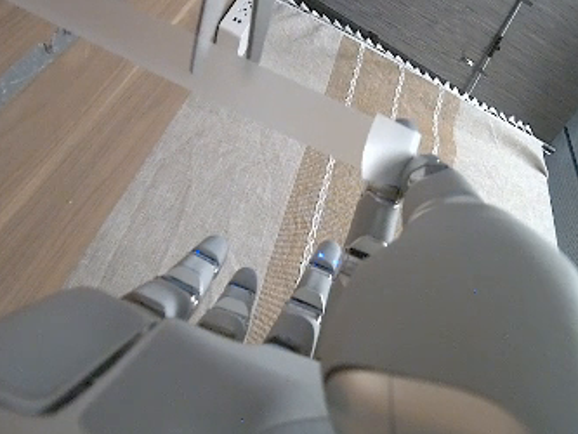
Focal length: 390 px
Q1. Please tell me the depth of the surface at (558,141) as seen from the camera. Measure in cm.
A1. 208.9

Q2. From the camera, how far is the surface at (58,138) (cm)?
A2. 38.7

Q3. distance camera the surface at (445,99)
Measure in cm.
A3. 99.7

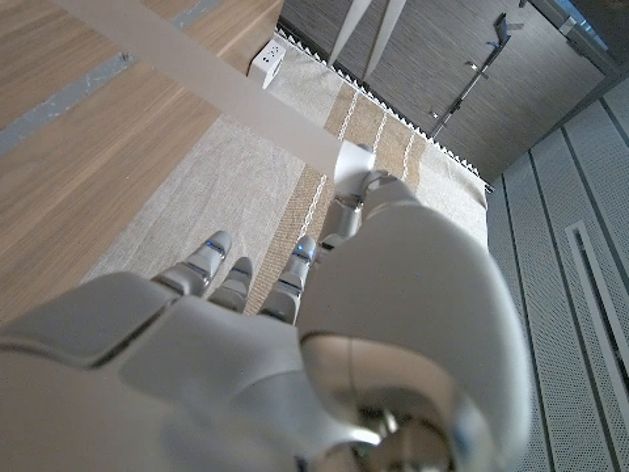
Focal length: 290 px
Q4. Please tell me the depth of the surface at (533,202) as seen from the camera. Measure in cm.
A4. 182.8

Q5. From the camera, how far is the surface at (454,148) (cm)?
A5. 212.2

Q6. distance camera the surface at (586,171)
Measure in cm.
A6. 161.0

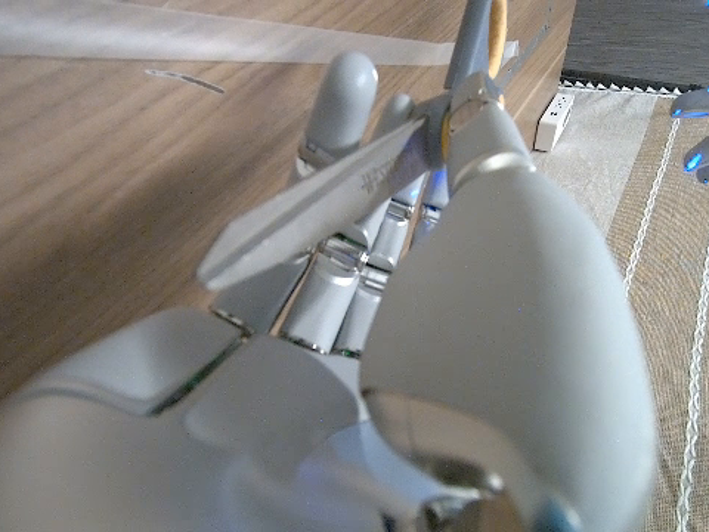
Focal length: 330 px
Q7. Please tell me the depth of the tape at (145,34) as seen from the camera. Measure in cm.
A7. 16.7

Q8. From the camera, how far is the surface at (644,28) (cm)?
A8. 144.8

Q9. distance camera the surface at (699,271)
Measure in cm.
A9. 49.3

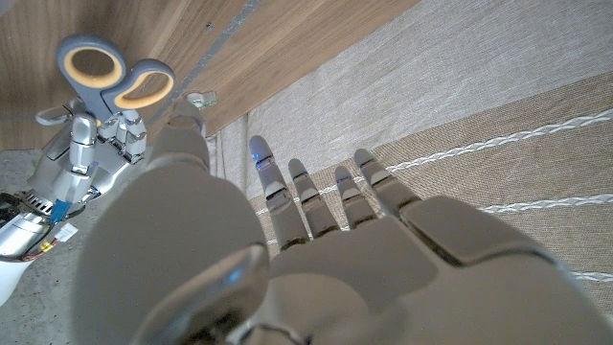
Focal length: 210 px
Q10. Please tell me the depth of the surface at (447,31) as seen from the camera. Measure in cm.
A10. 39.5

Q11. From the camera, how far is the surface at (215,139) (cm)?
A11. 89.3

Q12. distance camera the surface at (471,55)
Measure in cm.
A12. 37.8

